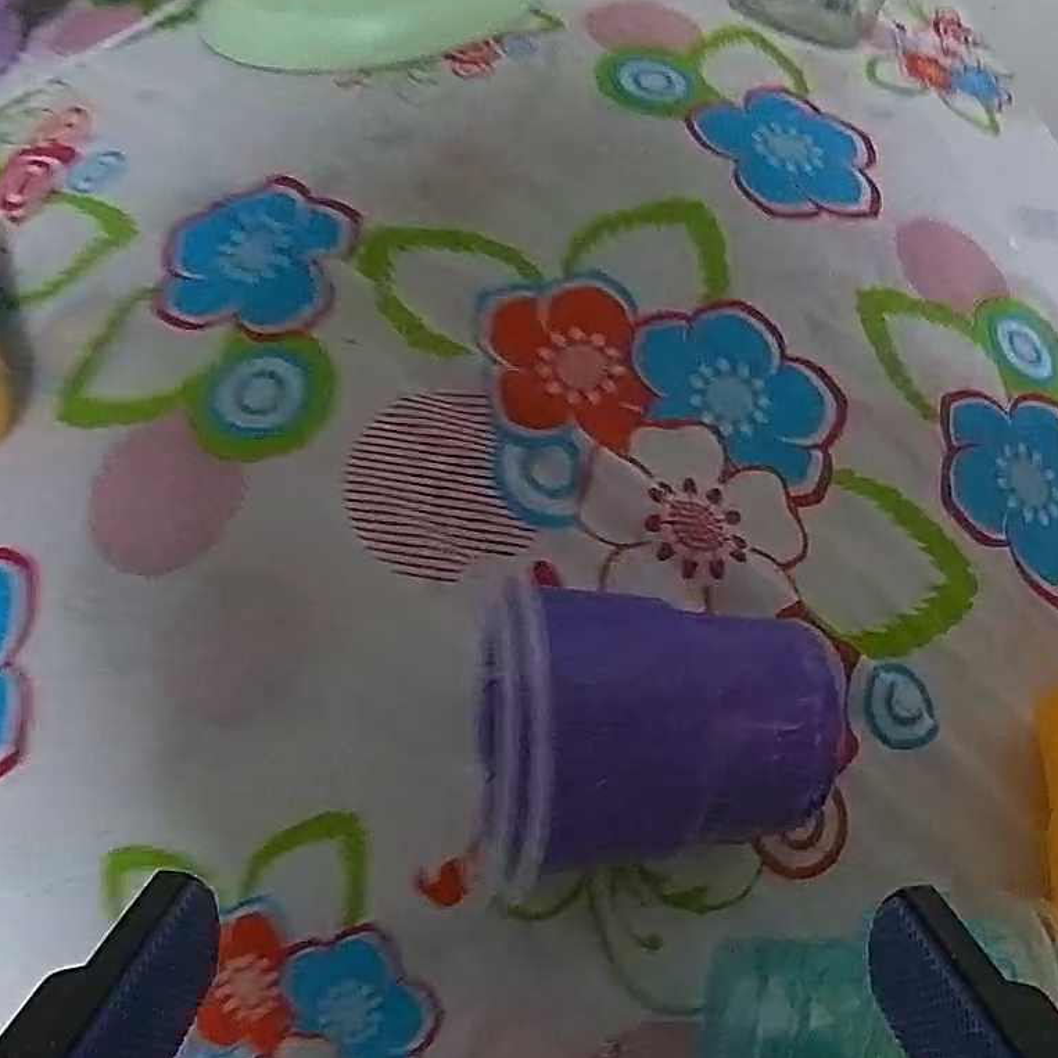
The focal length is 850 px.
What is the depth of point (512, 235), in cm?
28.2
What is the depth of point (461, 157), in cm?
29.4
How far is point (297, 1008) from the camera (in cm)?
20.3
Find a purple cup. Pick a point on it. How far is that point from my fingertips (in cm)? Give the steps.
Where the fingertips would meet: at (536, 865), depth ≈ 13.1 cm
Purple cup: at (634, 725), depth ≈ 16.3 cm
Forward = object depth - fingertip depth = 16.3 - 13.1 = 3.2 cm
Right of the fingertips ≈ 1.9 cm
Down from the fingertips ≈ -1.9 cm
Distance = √(forward² + right² + down²) = √(3.2² + 1.9² + (-1.9)²) = 4.2 cm
